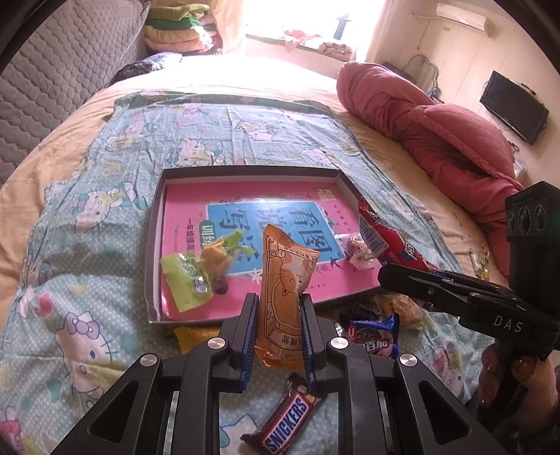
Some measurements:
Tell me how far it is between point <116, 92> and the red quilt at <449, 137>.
Approximately 44.1 in.
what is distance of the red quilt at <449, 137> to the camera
Approximately 21.1 in.
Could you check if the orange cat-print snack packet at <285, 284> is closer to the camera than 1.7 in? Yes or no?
No.
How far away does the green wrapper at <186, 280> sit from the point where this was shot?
Approximately 7.6 in.
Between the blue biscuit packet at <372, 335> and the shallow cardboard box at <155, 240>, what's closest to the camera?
The blue biscuit packet.
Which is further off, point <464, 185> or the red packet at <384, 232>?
Point <464, 185>.
